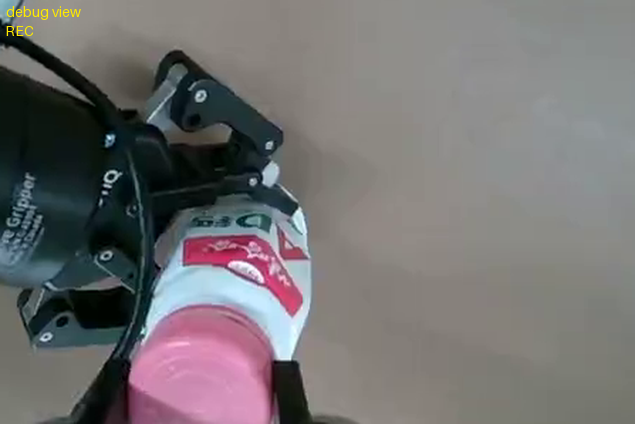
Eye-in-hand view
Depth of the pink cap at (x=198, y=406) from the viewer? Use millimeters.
139 mm
